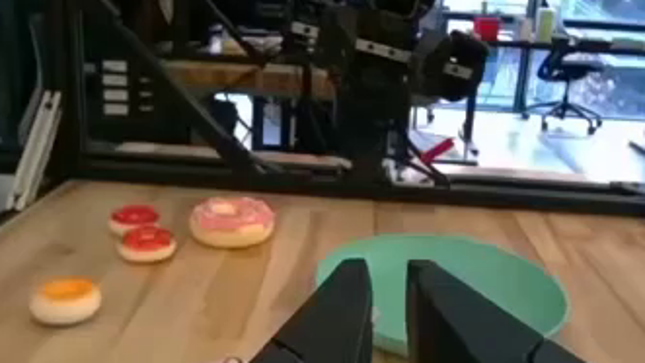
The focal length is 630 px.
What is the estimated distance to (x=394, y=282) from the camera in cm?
55.0

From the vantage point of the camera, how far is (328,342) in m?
0.075

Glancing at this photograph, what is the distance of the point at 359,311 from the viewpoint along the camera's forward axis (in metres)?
0.085

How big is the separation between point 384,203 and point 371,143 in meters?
0.073

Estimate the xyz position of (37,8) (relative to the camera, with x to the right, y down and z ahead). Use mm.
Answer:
(-335, -203, 756)

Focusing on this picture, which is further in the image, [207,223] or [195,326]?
[207,223]

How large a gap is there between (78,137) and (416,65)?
1.435 ft

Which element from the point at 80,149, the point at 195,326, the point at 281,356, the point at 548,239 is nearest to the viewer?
the point at 281,356

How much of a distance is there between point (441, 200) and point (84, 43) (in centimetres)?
46.7

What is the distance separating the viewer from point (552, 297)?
0.501 m

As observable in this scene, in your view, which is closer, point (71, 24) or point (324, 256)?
point (324, 256)

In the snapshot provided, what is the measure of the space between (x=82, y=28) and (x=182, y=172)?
0.204 m

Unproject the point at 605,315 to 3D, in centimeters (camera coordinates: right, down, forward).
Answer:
(23.7, 11.2, 52.5)

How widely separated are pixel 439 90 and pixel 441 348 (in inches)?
19.99

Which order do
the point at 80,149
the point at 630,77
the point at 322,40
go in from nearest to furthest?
the point at 322,40, the point at 80,149, the point at 630,77

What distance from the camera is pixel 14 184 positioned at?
2.320 ft

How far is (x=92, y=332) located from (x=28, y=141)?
377mm

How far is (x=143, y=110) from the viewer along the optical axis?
81.9cm

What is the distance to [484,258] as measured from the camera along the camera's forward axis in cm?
57.8

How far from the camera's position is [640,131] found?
4227 mm

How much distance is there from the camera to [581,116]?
425.1cm

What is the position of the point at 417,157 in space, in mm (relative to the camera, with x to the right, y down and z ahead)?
(118, -30, 782)

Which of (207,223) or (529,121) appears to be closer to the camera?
(207,223)
